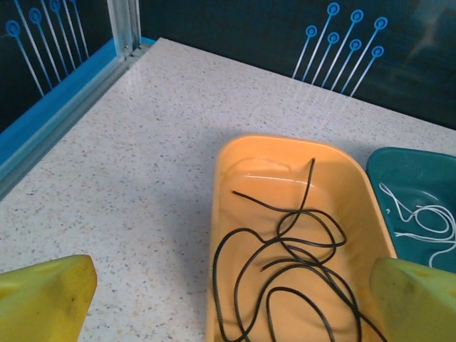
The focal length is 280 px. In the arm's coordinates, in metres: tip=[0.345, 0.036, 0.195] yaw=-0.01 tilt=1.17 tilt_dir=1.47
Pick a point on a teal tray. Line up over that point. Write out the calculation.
Teal tray: pixel (420, 177)
Spot straight below the gripper: below the picture
Error right in the picture ≈ 0.278 m
Error up in the picture ≈ 0.191 m
Picture right, in the arm's axes = (cos(yaw), sin(yaw)) = (cos(-0.01), sin(-0.01)) = (1.000, -0.010)
Picture up, in the arm's axes = (-sin(yaw), cos(yaw)) = (0.010, 1.000)
Move = error right × picture right + error up × picture up = 0.278 × (1.000, -0.010) + 0.191 × (0.010, 1.000) = (0.280, 0.188) m
New position = tip + move = (0.345, 0.036) + (0.280, 0.188) = (0.625, 0.224) m
Distance to move = √(0.280² + 0.188²) = 0.337 m
Lined up before the move (within 0.02 m)? 0.337 ≥ 0.02, so no
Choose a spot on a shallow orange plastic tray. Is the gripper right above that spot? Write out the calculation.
Shallow orange plastic tray: pixel (263, 167)
Spot straight below the gripper: below the picture
Error right in the picture ≈ 0.068 m
Error up in the picture ≈ 0.183 m
Picture right, in the arm's axes = (cos(yaw), sin(yaw)) = (cos(-0.01), sin(-0.01)) = (1.000, -0.010)
Picture up, in the arm's axes = (-sin(yaw), cos(yaw)) = (0.010, 1.000)
Move = error right × picture right + error up × picture up = 0.068 × (1.000, -0.010) + 0.183 × (0.010, 1.000) = (0.070, 0.182) m
New position = tip + move = (0.345, 0.036) + (0.070, 0.182) = (0.415, 0.218) m
Distance to move = √(0.070² + 0.182²) = 0.195 m
Lined up (within 0.02 m)? 0.195 ≥ 0.02, so no
